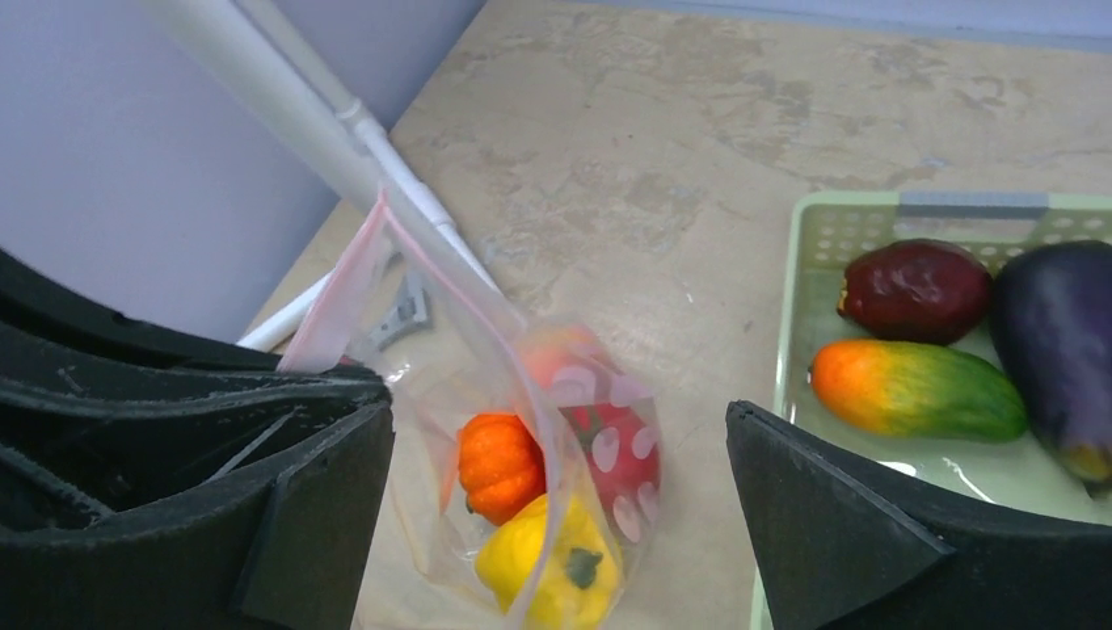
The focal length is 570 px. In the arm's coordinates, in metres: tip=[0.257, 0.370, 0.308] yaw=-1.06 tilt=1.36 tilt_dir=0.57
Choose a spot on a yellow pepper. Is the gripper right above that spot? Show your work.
Yellow pepper: at (552, 567)
Where the gripper would land: (690, 570)
Offset right in the image: about -0.056 m
Offset up in the image: about -0.011 m
Image right, in the arm's axes = (cos(yaw), sin(yaw)) = (cos(-1.06), sin(-1.06)) = (0.489, -0.872)
Image up, in the arm's axes = (-sin(yaw), cos(yaw)) = (0.872, 0.489)
Move = offset right * image right + offset up * image up = -0.056 * (0.489, -0.872) + (-0.011) * (0.872, 0.489) = (-0.037, 0.043) m
Goal = tip + move = (0.257, 0.370) + (-0.037, 0.043) = (0.220, 0.413) m
Length of the move = sqrt((-0.037)^2 + 0.043^2) = 0.057 m
Lined up (within 0.02 m)? 0.057 >= 0.02, so no
